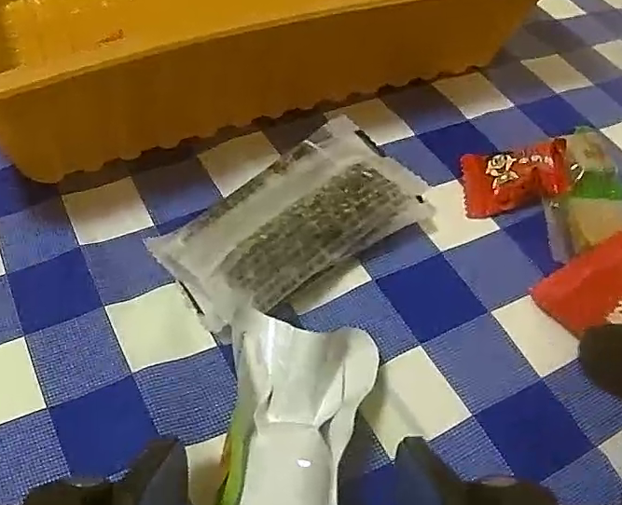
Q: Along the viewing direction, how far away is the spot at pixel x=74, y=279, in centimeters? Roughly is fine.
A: about 22 cm
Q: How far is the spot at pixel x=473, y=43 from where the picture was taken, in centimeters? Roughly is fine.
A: about 29 cm
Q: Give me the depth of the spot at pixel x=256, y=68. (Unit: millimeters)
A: about 242 mm
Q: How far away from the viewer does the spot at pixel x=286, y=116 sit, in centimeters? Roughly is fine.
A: about 28 cm
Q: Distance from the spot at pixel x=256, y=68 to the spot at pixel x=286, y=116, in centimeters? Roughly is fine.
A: about 4 cm
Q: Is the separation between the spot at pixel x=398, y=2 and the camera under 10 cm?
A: no
